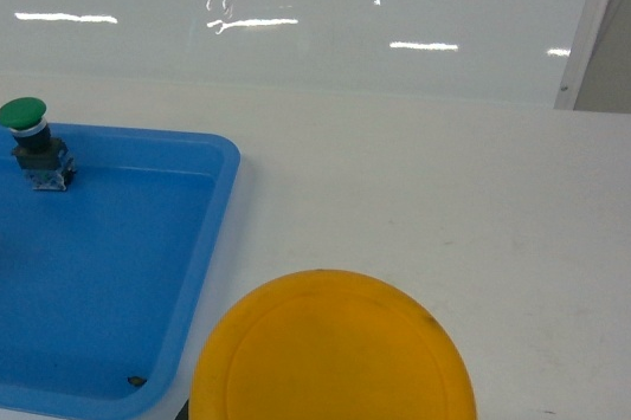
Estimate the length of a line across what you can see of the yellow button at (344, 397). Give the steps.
Real span: about 3.9 cm
Endpoints: (190, 397), (474, 397)
Span in the image = 474 - 190 = 284 px
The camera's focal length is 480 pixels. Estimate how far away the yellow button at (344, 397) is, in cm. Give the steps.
Distance from the camera = focal length * real span / span in the image = 480 * 3.9 / 284 = 6.6 cm
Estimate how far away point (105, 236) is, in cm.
38.6
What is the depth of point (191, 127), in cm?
48.2
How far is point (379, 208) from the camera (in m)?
0.401
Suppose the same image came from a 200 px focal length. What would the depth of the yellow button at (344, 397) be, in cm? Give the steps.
Distance from the camera = focal length * real span / span in the image = 200 * 3.9 / 284 = 2.7 cm
